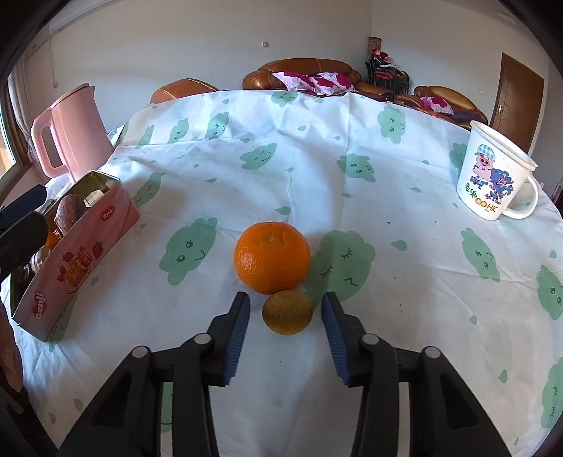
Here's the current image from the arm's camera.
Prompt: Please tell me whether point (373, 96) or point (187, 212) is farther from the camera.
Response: Point (373, 96)

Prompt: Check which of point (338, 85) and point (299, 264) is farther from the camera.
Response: Point (338, 85)

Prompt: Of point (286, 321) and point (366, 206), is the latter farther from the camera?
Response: Yes

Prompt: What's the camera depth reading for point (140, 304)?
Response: 13.1 centimeters

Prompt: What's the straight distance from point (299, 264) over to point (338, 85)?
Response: 301.7 centimeters

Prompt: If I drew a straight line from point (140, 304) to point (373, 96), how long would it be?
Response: 332.6 centimeters

